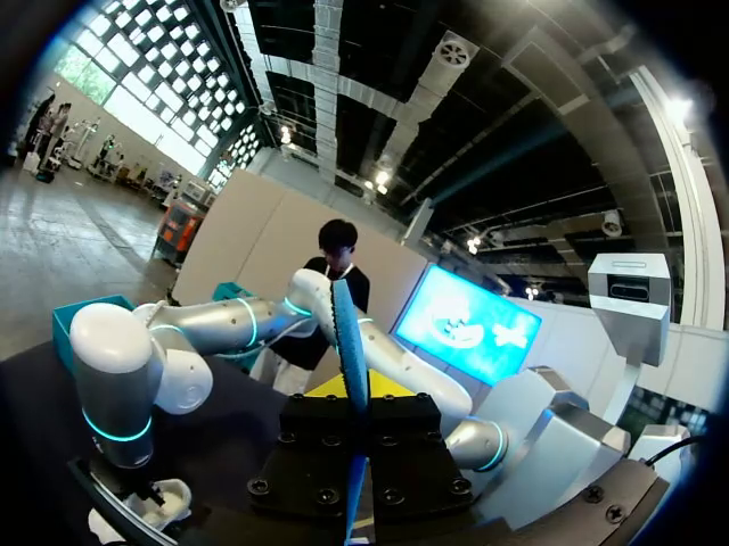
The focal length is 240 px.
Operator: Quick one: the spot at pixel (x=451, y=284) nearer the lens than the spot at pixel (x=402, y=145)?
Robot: yes
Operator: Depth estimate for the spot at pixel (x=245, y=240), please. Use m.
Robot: 2.24 meters
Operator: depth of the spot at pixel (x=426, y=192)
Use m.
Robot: 6.20 meters
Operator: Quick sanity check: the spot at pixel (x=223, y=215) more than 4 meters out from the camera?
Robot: no
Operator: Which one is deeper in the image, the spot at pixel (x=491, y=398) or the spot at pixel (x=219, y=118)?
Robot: the spot at pixel (x=219, y=118)
